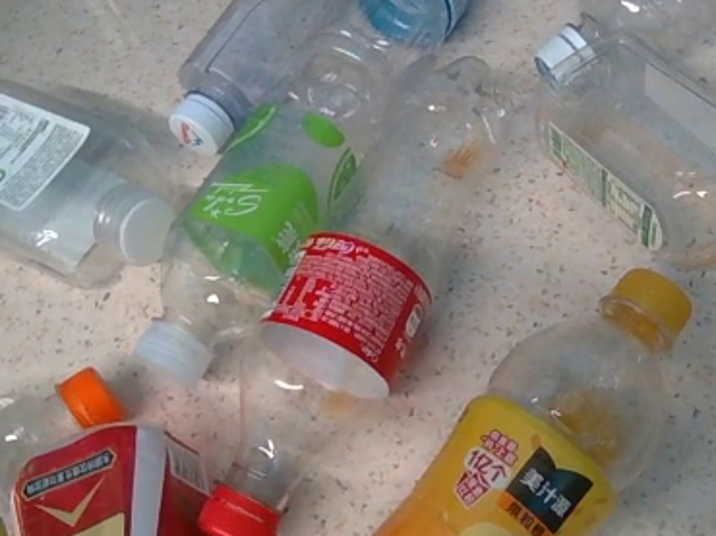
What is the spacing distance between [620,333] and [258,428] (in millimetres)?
143

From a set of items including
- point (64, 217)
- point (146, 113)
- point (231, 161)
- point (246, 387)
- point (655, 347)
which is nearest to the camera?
point (655, 347)

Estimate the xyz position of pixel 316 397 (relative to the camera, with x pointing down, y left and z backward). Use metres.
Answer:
(0.052, 0.017, -0.305)

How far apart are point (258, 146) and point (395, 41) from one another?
0.108m

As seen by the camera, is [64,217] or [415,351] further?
[64,217]

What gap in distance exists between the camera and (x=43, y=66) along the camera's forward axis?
1.783ft

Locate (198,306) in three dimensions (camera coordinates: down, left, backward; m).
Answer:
(0.017, 0.071, -0.340)

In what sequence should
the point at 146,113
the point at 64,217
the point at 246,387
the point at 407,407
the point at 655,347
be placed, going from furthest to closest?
1. the point at 146,113
2. the point at 64,217
3. the point at 407,407
4. the point at 246,387
5. the point at 655,347

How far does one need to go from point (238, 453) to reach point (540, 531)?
0.395 ft

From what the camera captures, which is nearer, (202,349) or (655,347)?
(655,347)

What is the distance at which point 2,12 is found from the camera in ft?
1.959

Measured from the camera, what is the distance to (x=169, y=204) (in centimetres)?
39.8

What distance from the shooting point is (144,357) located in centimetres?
33.4

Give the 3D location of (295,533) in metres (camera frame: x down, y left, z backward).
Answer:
(0.111, 0.026, -0.318)

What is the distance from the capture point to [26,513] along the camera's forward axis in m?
0.281

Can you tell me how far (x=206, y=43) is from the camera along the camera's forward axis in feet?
1.394

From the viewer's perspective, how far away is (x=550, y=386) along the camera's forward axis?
0.875ft

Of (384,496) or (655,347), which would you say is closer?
(655,347)

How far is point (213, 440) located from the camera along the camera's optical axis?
13.80 inches

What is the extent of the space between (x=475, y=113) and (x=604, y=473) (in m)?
0.225

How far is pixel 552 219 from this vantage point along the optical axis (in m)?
0.368

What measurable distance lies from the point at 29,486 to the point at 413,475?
0.493 feet

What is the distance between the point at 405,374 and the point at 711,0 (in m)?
0.240
